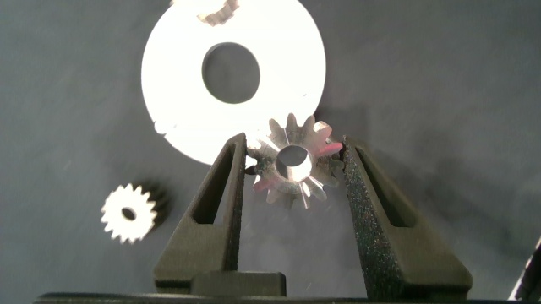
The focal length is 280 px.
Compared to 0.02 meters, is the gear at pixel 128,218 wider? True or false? True
